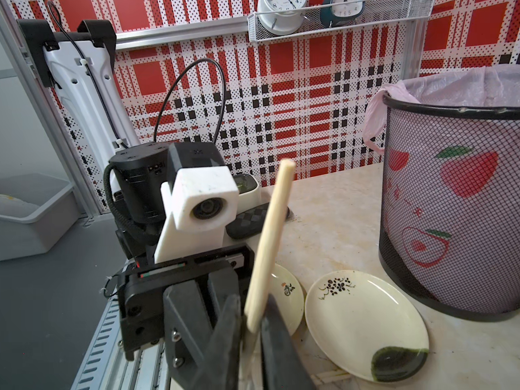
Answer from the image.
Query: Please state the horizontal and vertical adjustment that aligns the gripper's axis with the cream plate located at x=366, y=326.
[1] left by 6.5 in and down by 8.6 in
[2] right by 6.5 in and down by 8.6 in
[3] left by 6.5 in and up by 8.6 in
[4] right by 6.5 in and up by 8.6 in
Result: 2
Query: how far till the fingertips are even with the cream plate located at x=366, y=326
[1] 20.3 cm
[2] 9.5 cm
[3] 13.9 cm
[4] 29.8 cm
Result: 3
